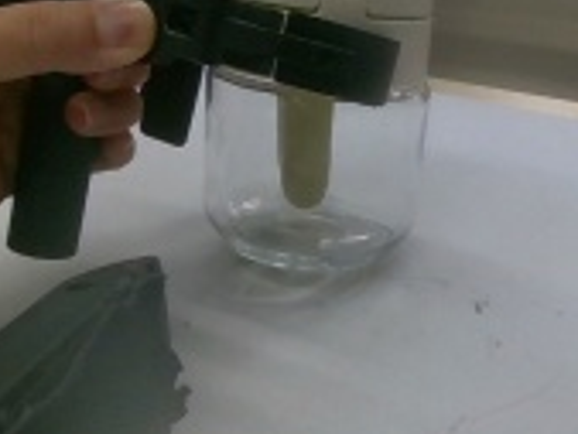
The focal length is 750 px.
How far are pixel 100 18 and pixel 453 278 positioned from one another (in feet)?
0.509

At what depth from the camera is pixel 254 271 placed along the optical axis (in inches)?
12.25

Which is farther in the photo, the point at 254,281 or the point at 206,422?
the point at 254,281

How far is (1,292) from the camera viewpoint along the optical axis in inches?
12.52

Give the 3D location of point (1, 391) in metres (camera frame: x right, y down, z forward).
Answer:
(-0.024, 0.015, 0.068)

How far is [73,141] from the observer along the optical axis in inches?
10.90

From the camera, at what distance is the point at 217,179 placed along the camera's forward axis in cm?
28.6

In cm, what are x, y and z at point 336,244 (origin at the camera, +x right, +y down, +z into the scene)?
(1.9, 1.0, 28.2)

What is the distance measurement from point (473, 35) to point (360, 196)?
150.6cm

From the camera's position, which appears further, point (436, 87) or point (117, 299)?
point (436, 87)

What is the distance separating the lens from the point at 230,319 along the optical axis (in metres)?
0.279

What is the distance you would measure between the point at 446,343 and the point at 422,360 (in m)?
0.012

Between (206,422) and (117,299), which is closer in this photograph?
(117,299)

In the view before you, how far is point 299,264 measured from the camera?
0.947 ft

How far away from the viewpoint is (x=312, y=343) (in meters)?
0.259

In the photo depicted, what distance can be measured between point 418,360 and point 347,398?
0.029 meters

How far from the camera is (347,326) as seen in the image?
26.6cm
